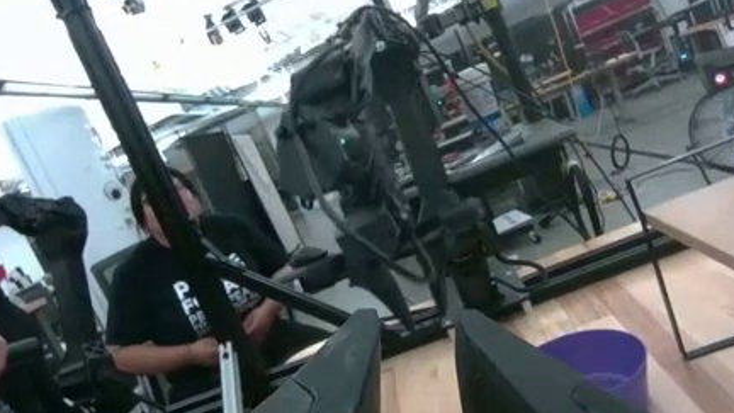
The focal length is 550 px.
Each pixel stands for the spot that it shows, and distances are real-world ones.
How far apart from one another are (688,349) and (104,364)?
2.610ft

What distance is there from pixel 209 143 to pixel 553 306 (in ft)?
11.577

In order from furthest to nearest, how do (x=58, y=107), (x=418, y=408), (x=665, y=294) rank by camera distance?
(x=58, y=107), (x=418, y=408), (x=665, y=294)

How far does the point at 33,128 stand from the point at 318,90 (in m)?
3.664

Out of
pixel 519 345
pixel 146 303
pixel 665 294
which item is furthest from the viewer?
pixel 146 303

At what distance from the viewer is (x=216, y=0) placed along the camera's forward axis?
4236 millimetres

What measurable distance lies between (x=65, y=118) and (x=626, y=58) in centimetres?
374.5

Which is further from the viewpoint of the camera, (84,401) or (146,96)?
(146,96)

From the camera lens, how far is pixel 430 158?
2.451 feet

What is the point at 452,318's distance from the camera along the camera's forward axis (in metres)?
0.753

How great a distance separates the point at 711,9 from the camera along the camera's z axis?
3565 millimetres

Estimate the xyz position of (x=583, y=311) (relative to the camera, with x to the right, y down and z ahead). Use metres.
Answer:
(0.263, 0.128, 0.667)

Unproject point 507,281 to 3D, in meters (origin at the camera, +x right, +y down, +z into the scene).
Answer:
(0.196, 0.105, 0.771)

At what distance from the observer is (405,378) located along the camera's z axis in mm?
698

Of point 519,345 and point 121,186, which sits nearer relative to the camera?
point 519,345

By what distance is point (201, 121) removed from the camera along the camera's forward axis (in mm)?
4358

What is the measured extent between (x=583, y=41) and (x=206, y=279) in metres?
3.704

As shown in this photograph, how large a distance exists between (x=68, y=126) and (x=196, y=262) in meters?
3.405

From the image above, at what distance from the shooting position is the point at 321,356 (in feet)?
0.272

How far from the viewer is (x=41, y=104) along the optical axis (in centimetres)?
370.2

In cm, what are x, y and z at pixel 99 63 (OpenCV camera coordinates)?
(-34.6, -18.4, 71.9)

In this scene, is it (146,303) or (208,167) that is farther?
(208,167)

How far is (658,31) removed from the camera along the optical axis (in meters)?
3.678
